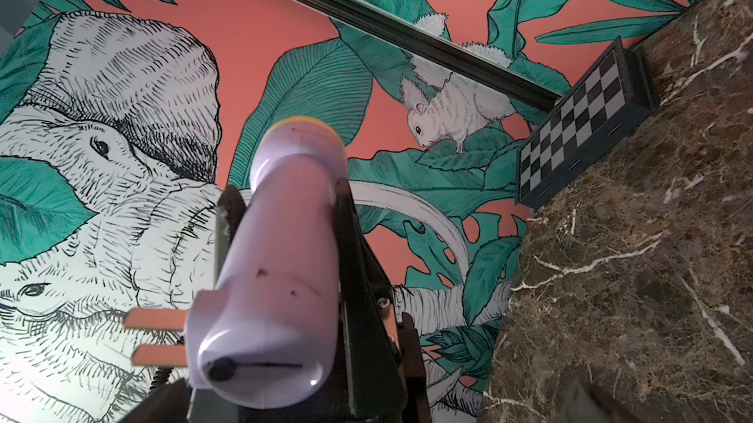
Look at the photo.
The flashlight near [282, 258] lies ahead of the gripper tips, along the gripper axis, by 2.5 cm.
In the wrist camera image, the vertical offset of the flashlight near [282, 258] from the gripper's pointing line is 2.2 cm up.
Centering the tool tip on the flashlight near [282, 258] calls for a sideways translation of 2.7 cm to the left.
